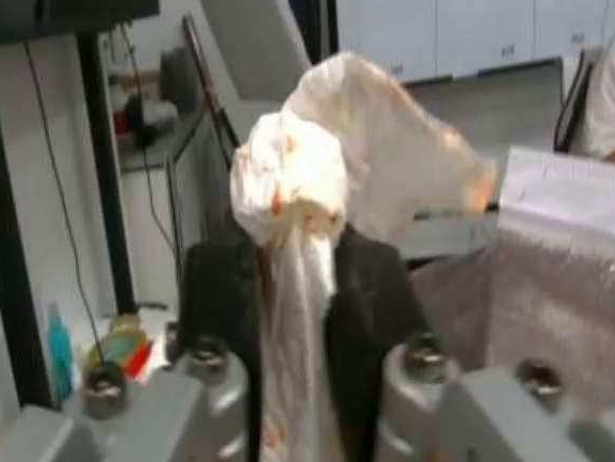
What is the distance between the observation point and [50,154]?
1.08 metres

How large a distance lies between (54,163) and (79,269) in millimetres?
221

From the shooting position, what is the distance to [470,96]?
2909 millimetres

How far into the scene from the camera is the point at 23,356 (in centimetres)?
81.8

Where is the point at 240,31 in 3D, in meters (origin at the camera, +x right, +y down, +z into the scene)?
(-0.219, -0.481, 1.655)

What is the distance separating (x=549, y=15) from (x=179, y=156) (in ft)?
6.28

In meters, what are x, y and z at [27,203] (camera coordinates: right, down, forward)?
(-0.570, -0.043, 0.986)

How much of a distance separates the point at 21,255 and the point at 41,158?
12.26 inches

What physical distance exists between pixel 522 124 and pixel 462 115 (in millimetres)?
333

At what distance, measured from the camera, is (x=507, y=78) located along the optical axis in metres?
2.90

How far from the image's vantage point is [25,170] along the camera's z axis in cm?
98.5

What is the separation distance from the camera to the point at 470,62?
2.72 metres

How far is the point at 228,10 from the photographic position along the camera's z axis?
1623 mm

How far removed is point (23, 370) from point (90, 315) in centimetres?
35.7

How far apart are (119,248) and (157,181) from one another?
514 mm

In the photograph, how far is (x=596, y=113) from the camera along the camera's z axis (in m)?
1.72

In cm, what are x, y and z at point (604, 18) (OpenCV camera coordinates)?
(145.4, -78.7, 277.4)

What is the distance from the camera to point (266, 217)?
118 mm
